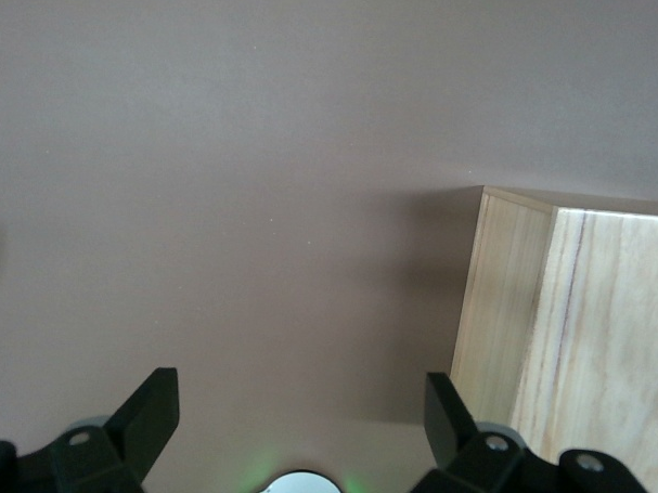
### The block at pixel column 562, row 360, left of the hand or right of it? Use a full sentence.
The block at pixel column 562, row 360 lies to the gripper's right.

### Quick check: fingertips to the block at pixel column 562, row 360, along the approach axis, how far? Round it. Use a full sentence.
To be level with the block at pixel column 562, row 360, the gripper must still advance 28 centimeters.

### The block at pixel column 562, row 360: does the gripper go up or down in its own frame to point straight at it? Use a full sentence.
To aim directly at the block at pixel column 562, row 360, the end effector must shift, in its own frame, down.

